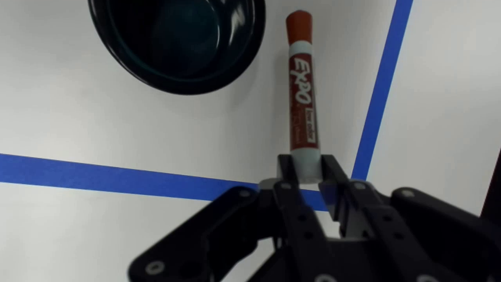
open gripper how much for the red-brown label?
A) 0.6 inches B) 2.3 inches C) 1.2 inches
A

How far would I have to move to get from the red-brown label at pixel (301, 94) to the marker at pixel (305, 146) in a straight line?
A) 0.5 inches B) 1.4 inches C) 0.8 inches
B

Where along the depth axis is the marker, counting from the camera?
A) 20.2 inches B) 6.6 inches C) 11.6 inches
B

